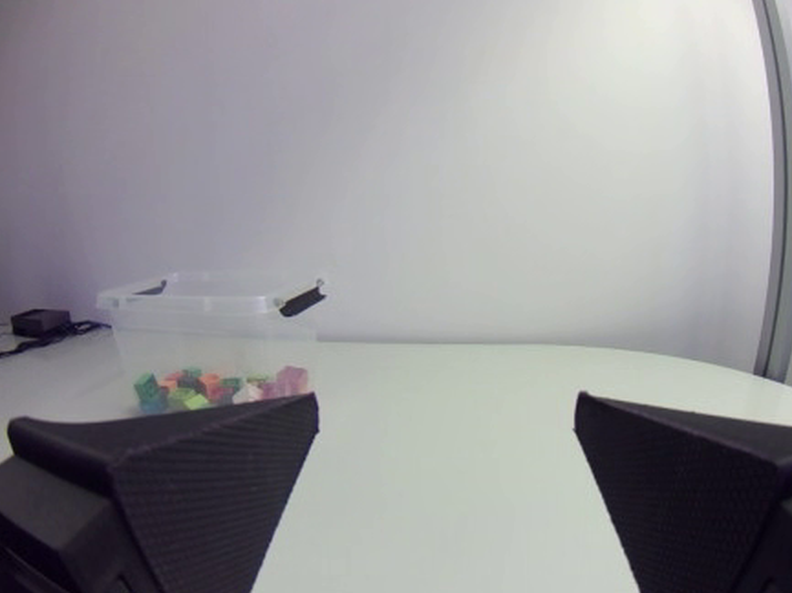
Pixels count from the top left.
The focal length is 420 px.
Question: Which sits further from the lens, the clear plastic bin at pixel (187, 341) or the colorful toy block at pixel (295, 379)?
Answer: the colorful toy block

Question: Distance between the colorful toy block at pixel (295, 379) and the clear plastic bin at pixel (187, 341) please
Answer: 141 millimetres

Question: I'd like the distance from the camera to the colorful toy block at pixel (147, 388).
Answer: 420 millimetres

